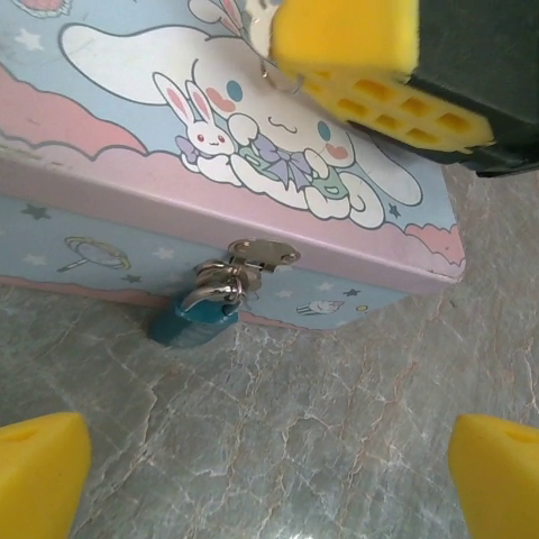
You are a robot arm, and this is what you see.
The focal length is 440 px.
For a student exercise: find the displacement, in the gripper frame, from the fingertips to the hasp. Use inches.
Left: 0.2 in, up: 0.8 in, forward: 1.9 in
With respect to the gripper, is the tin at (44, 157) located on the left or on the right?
Left
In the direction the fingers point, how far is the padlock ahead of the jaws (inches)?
Approx. 2.3 in
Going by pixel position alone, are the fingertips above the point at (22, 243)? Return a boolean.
False
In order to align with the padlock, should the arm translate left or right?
Left
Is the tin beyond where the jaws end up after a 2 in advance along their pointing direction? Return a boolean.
False
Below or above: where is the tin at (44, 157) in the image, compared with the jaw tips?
Above
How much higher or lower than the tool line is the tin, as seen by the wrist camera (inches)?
Up: 2.1 in
